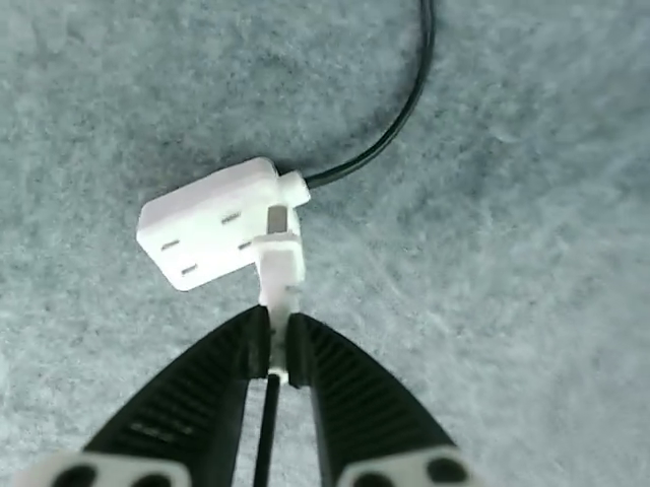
From where the picture was taken, the spot at x=30, y=247 is about 18 centimetres away.
From where the picture was taken, the spot at x=263, y=118 is about 17 centimetres away.
From where the picture was taken, the spot at x=508, y=235 is about 22 centimetres away.
From where the picture was taken, the spot at x=92, y=46 is about 15 centimetres away.
